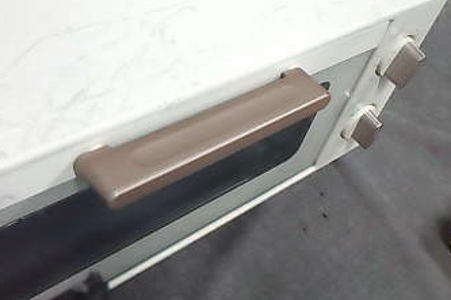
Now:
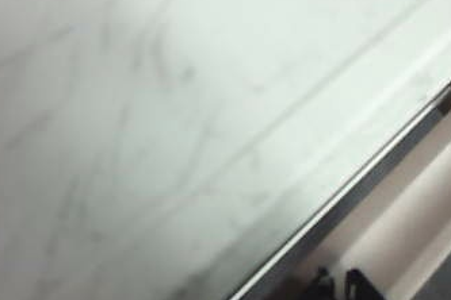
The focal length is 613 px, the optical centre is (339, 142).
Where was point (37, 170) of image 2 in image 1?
[109, 58]
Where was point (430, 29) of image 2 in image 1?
[280, 47]
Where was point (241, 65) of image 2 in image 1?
[195, 43]
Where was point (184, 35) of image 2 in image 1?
[173, 29]
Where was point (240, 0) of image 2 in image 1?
[198, 22]
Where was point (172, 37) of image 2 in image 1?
[168, 29]
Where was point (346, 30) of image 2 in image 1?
[242, 40]
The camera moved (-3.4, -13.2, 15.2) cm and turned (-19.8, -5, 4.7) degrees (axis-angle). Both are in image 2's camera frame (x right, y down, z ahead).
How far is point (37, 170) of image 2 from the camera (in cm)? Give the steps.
Same point in image 1: (109, 58)
Lens distortion: small
Corrected for the turn = (109, 58) rotated by (19.8, 5, -4.7) degrees = (132, -152)
Parallax in y = -152 - 170 = -322 px
Pixels from centre = -152 - 142 = -294 px
Depth = (focal length * move down - pixels from centre * move ahead) / parallax = (613 * (-13.2) - (-294) * 15.2) / (-322) = (-8091.6 - (-4468.8)) / (-322) = -3622.8 / (-322) = 11.3 cm
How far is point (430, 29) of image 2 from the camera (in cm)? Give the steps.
Same point in image 1: (280, 47)
Lens distortion: small
Corrected for the turn = (280, 47) rotated by (19.8, 5, -4.7) degrees = (312, -187)
Parallax in y = -187 - 29 = -216 px
Pixels from centre = -187 - 142 = -329 px
Depth = (focal length * move down - pixels from centre * move ahead) / parallax = (613 * (-13.2) - (-329) * 15.2) / (-216) = (-8091.6 - (-5000.8)) / (-216) = -3090.8 / (-216) = 14.3 cm
